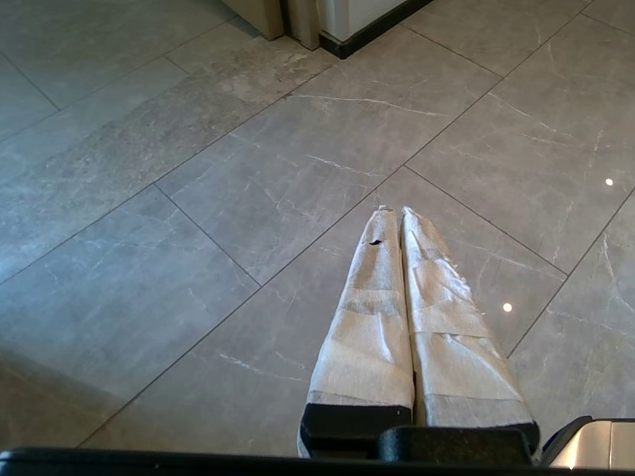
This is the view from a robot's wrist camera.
the surface at (241, 213) depth - 92.0cm
straight-line distance the surface at (241, 213) to the surface at (53, 30) - 95.8cm
viewer distance to the surface at (518, 280) - 78.0cm
depth reading for the surface at (501, 232) - 84.1cm
